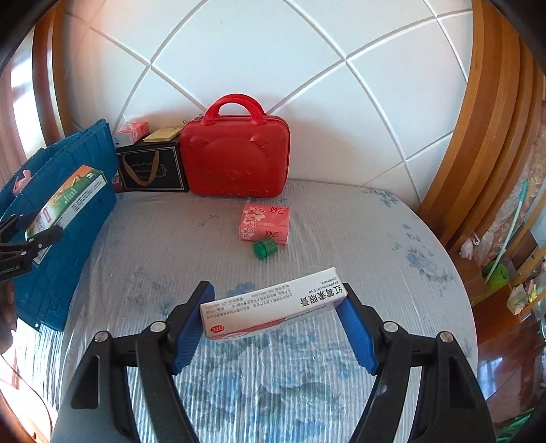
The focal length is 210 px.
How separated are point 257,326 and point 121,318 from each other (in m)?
0.44

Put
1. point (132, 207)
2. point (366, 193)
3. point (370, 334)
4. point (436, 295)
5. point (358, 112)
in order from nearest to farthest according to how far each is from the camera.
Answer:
point (370, 334) → point (436, 295) → point (358, 112) → point (132, 207) → point (366, 193)

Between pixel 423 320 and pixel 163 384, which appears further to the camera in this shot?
pixel 423 320

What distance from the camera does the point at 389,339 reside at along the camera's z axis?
6.4cm

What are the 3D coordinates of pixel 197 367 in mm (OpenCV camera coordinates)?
(-137, 248, 300)

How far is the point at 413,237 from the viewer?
0.56 meters

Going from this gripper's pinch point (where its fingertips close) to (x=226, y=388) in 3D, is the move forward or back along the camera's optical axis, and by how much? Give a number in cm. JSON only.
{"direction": "forward", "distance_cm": 15.0}

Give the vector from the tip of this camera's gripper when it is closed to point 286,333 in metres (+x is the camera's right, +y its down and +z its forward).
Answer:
(0.025, 0.158, 0.234)

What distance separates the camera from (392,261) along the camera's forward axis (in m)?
0.49

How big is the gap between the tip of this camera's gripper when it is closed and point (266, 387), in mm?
283

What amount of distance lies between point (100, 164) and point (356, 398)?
83.2 cm

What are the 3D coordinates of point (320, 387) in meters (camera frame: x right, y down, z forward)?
(0.084, 0.277, 0.287)

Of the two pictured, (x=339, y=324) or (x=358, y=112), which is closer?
(x=339, y=324)

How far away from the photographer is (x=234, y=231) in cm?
53.6

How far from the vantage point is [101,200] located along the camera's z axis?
0.46m

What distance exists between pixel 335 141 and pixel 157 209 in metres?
0.61

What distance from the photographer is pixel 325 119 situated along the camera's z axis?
0.57 m

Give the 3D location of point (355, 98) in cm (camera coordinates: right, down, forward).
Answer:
(25.1, -40.1, 50.9)

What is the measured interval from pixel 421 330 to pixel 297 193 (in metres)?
0.54

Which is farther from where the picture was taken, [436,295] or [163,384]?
[436,295]

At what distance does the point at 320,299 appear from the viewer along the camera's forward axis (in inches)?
3.69

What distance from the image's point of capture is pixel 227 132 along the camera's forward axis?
1.535 feet

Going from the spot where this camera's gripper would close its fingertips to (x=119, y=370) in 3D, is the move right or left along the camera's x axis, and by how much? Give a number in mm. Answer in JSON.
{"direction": "left", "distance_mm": 62}

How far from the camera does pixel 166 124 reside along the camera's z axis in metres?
0.58

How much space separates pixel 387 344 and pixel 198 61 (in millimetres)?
711

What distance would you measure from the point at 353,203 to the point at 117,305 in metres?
0.73

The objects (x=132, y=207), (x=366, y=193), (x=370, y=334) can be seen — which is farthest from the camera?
(x=366, y=193)
